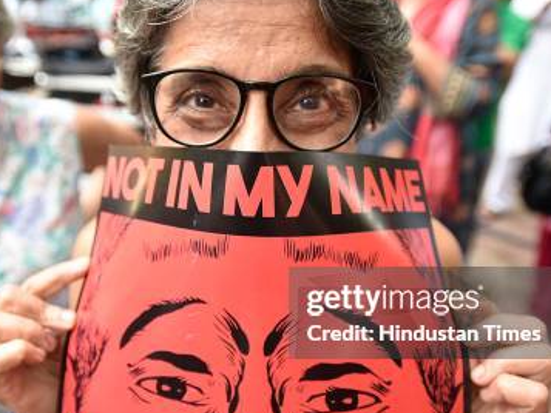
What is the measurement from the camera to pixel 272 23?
0.93 m

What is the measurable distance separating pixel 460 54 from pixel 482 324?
4.78 feet

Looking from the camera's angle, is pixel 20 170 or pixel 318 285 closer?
pixel 318 285

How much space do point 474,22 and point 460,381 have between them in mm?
1585

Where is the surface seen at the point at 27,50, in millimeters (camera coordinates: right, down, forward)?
(-1809, -1145, 4284)

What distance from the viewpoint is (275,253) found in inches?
28.2

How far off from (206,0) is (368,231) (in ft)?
1.48

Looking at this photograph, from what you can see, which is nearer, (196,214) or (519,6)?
(196,214)

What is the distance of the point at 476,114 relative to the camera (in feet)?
7.23

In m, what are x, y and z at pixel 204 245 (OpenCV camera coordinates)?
(-0.08, 0.05, 0.72)

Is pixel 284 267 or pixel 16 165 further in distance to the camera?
pixel 16 165

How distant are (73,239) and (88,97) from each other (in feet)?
11.8

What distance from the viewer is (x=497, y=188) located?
5.29 meters

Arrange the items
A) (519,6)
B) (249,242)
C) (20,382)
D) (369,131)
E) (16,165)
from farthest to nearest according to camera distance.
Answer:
(519,6)
(16,165)
(369,131)
(20,382)
(249,242)

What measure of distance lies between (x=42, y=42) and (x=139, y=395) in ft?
15.2

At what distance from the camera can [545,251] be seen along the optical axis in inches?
141

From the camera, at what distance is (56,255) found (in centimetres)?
144

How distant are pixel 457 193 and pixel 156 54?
159cm

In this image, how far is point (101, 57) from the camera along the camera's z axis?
487cm

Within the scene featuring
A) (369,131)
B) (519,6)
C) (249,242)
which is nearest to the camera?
(249,242)

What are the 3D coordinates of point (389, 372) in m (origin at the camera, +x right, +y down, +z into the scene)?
(0.13, 0.20, 0.75)

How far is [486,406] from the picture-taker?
2.91ft

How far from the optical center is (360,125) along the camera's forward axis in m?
1.06
